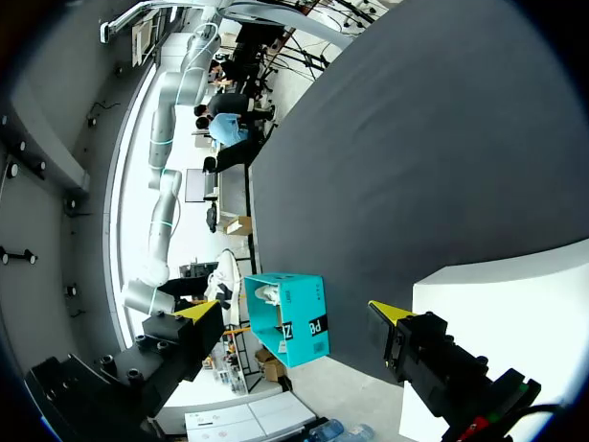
(1) Which one is less deep in the scene, the surface at (209, 361) or the surface at (290, 138)?
Solution: the surface at (290, 138)
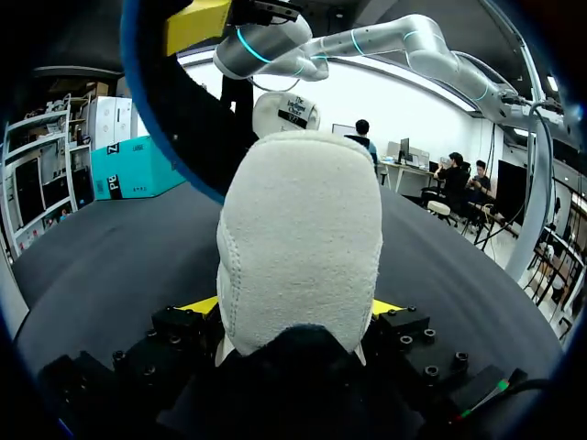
(2) Which one is less deep in the scene, the surface at (404, 158) or the surface at (398, 265)?
Solution: the surface at (398, 265)
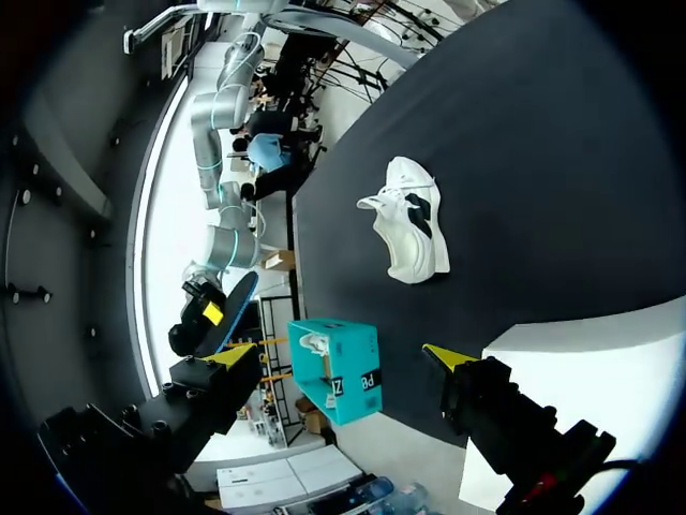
(3) Which one is less deep in the scene, the surface at (325, 437) or the surface at (369, 397)?
Solution: the surface at (369, 397)
